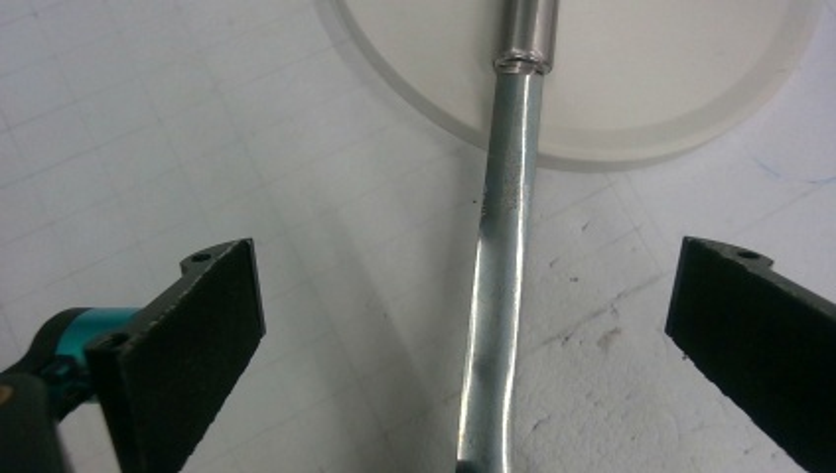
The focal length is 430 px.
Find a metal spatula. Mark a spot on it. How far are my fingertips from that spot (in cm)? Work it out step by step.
Where the fingertips would meet: at (451, 261), depth: about 11.2 cm
Metal spatula: at (501, 286), depth: about 14.3 cm
Ahead = object depth - fingertip depth = 14.3 - 11.2 = 3.1 cm
Right of the fingertips: about 1.9 cm
Down from the fingertips: about 1.0 cm
Straight-line distance = sqrt(ahead^2 + right^2 + down^2) = sqrt(3.1^2 + 1.9^2 + 1.0^2) = 3.8 cm
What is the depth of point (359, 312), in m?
0.152
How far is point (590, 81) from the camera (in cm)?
15.9
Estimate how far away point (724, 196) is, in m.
0.170
